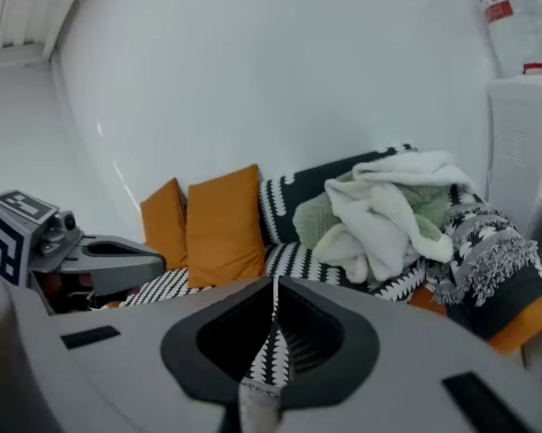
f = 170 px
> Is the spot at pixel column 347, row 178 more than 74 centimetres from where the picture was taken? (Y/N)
N.
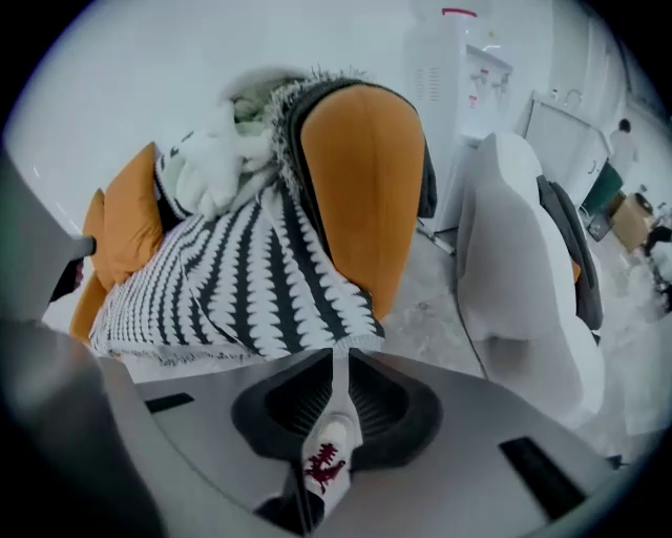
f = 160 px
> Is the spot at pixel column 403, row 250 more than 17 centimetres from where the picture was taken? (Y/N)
N.
